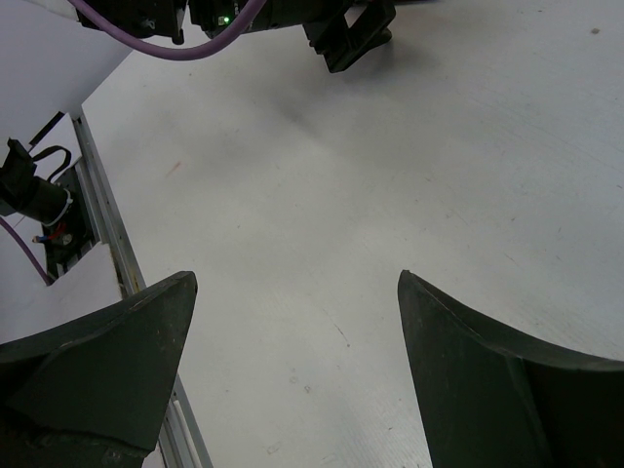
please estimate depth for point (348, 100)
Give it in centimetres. About 41.6cm.
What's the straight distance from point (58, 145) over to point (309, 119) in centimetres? About 57.0cm.
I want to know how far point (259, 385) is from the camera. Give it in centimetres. About 32.6cm.
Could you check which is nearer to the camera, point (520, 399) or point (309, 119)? Point (520, 399).
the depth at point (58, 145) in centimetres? About 72.7cm.
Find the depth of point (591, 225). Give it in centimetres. About 25.8cm.
